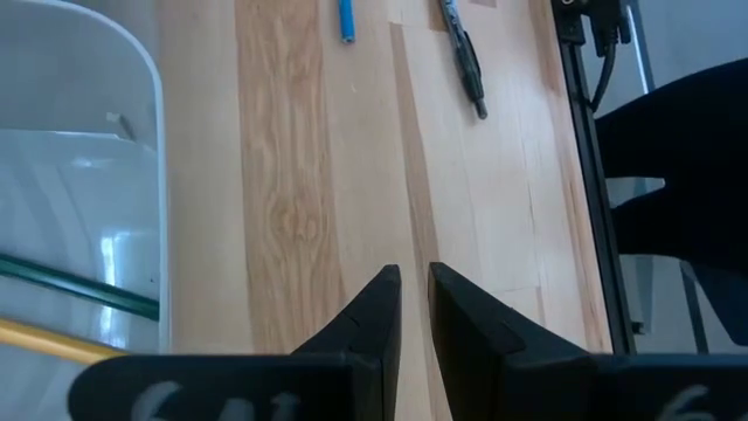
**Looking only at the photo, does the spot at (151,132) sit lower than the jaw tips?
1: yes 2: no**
2

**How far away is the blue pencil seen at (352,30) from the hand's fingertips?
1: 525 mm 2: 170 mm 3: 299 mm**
2

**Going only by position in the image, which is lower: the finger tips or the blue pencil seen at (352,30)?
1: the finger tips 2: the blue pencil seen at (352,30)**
1

